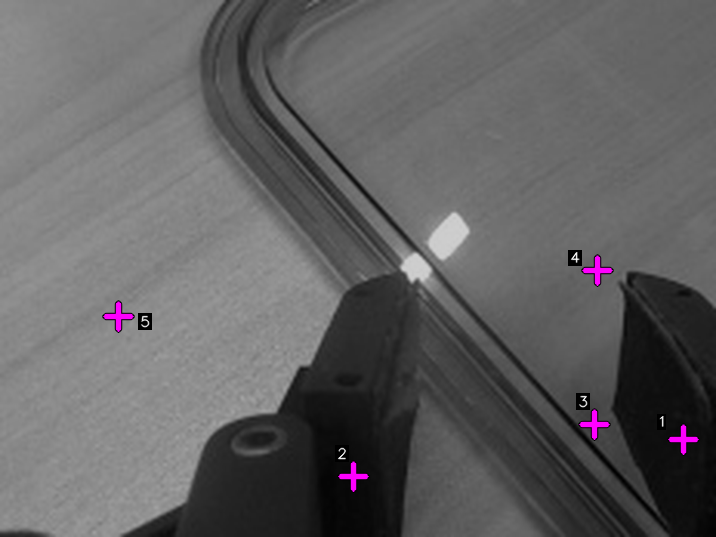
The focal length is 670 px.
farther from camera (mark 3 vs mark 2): Mark 3
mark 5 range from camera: 0.116 m
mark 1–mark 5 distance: 0.088 m
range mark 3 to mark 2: 0.044 m
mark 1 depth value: 0.069 m
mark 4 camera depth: 0.112 m
